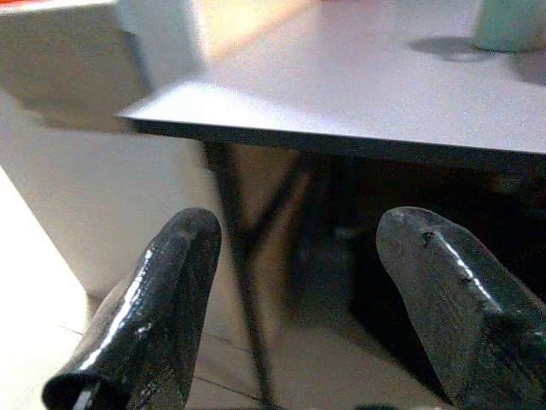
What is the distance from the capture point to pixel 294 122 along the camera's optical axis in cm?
27.4

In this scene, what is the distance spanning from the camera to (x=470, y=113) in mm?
255

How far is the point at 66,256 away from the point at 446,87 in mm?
1074

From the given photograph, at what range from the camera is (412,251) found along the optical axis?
3.28 inches

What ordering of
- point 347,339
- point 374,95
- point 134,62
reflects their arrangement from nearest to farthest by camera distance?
1. point 374,95
2. point 134,62
3. point 347,339

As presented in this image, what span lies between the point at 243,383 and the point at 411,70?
0.77 meters

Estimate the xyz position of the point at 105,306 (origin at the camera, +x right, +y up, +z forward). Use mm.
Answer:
(-30, -19, 61)

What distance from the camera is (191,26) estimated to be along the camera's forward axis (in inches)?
15.79

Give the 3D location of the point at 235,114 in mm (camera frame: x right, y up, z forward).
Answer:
(-33, 76, 302)

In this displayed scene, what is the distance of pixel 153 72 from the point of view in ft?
1.46

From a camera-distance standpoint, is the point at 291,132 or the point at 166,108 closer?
the point at 291,132

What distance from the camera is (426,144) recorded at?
0.747 ft

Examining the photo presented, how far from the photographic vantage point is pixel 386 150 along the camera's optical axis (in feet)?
0.79

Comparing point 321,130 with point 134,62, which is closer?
point 321,130

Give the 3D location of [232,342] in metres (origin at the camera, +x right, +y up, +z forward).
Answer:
(-0.104, -0.365, 0.882)

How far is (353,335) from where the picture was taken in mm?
861

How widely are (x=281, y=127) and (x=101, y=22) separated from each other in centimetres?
31.9

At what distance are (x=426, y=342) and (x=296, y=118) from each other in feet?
0.74

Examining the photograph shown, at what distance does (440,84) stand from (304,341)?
732 mm

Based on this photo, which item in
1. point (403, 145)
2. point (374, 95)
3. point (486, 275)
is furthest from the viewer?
point (374, 95)

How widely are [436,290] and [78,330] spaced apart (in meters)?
1.15

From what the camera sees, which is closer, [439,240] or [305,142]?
[439,240]

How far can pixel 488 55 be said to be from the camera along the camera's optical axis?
34.2 cm
